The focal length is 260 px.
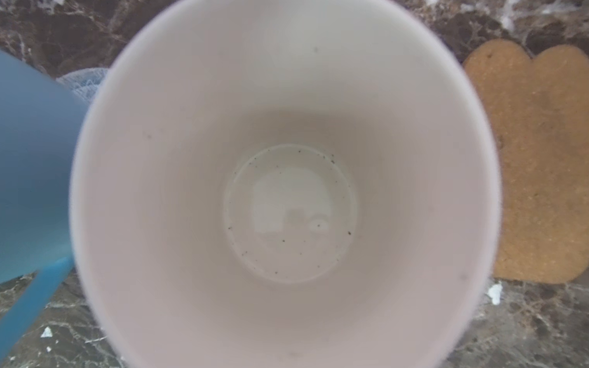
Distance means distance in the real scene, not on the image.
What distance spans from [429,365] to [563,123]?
167 mm

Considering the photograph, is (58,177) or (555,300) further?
(555,300)

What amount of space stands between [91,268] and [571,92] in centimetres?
22.1

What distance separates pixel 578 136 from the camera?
146mm

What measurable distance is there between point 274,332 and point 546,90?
7.14 inches

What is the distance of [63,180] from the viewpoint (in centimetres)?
8.7

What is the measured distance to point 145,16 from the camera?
0.159m

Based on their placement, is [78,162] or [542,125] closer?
[78,162]

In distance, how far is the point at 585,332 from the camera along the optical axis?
14.8cm

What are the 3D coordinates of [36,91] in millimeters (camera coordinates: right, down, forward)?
(-84, -28, 85)

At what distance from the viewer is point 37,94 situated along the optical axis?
0.275 ft

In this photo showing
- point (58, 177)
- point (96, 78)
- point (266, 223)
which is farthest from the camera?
point (96, 78)

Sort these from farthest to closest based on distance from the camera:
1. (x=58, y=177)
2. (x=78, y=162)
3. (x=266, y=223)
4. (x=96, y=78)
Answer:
(x=96, y=78)
(x=266, y=223)
(x=58, y=177)
(x=78, y=162)

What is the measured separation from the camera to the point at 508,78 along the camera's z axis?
0.148 m

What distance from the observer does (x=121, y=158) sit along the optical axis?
2.39 inches

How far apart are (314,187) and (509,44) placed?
0.130 meters

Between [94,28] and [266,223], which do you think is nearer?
[266,223]

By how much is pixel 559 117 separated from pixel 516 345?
0.121m

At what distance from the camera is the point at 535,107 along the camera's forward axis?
14.7 centimetres

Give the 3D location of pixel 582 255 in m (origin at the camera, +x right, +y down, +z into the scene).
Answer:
(0.157, 0.036, 0.143)

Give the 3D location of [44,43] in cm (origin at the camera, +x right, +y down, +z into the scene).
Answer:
(-15.1, -7.9, 15.9)

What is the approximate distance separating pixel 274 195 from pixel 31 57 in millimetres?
170

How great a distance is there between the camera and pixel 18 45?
6.28 inches
